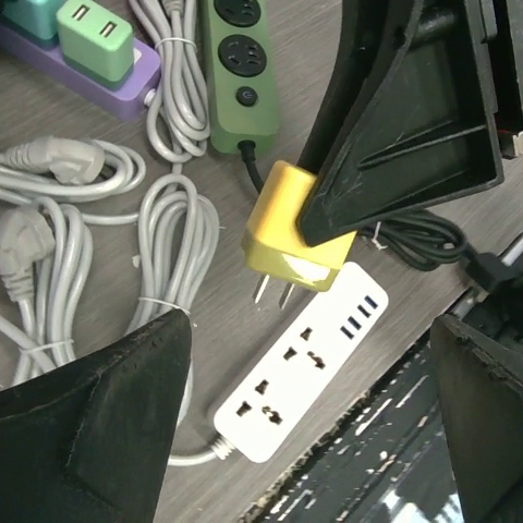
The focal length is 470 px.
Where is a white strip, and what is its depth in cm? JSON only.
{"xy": [302, 376], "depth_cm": 33.6}
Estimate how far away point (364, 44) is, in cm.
19.3
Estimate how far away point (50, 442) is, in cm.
7.1
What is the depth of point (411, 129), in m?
0.18
